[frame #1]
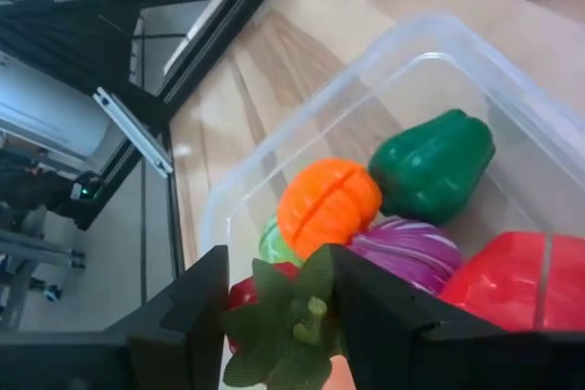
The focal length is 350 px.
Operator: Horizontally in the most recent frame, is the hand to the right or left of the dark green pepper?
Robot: left
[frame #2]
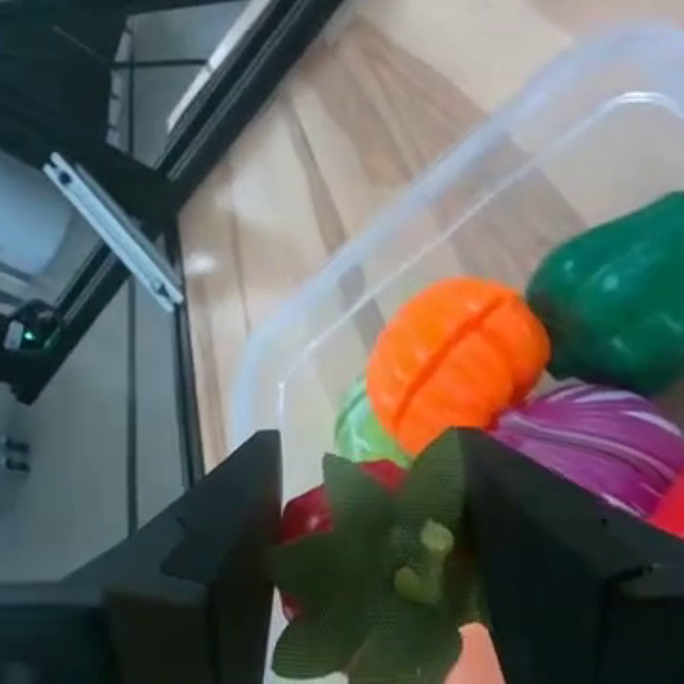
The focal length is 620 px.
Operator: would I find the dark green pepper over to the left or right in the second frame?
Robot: right
